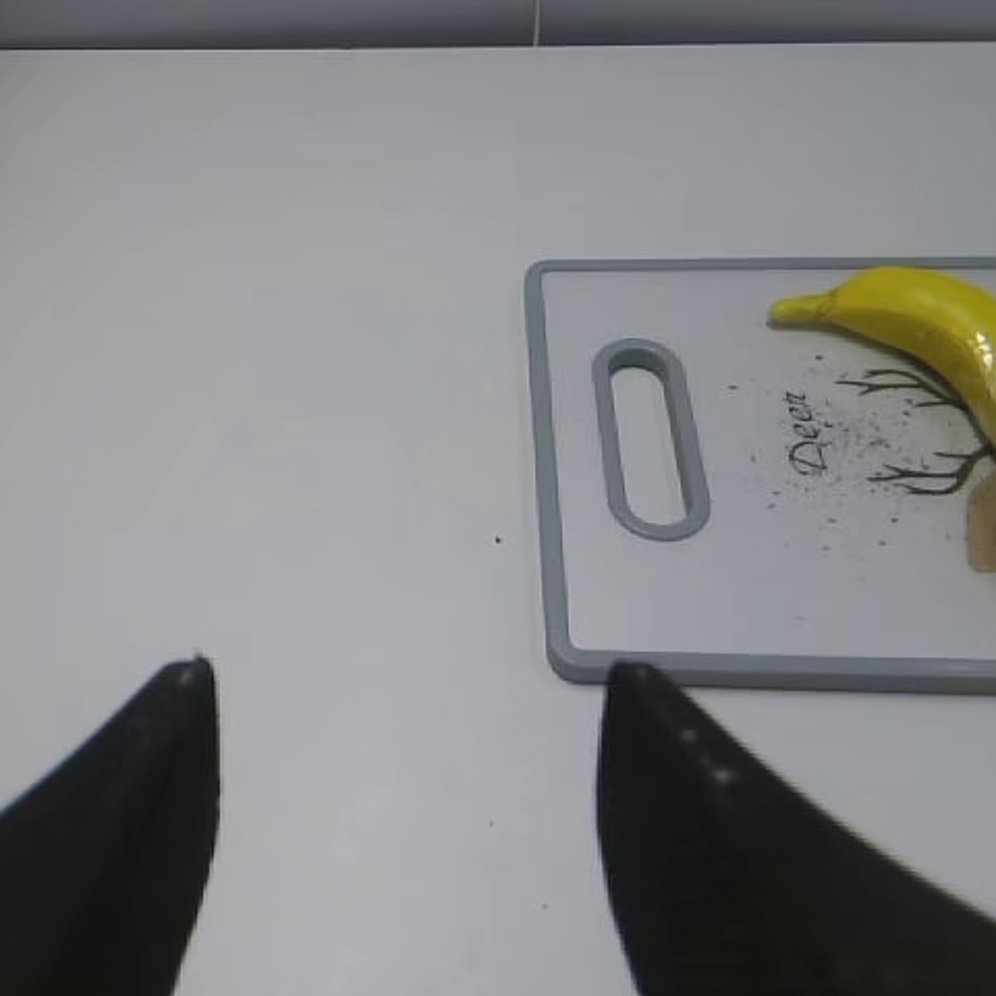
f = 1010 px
Q1. On a mirror-reversed display of this view, which side of the handle would the banana show up on, left or right?
A1. Left

Q2. Reading this image like a line of English text, which would you reach first, the handle or the banana?
A2. The handle

Q3. Starting at the middle of the photo, does the path to the cutting board at [750, 530] head towards or away from the right border?
A3. Towards

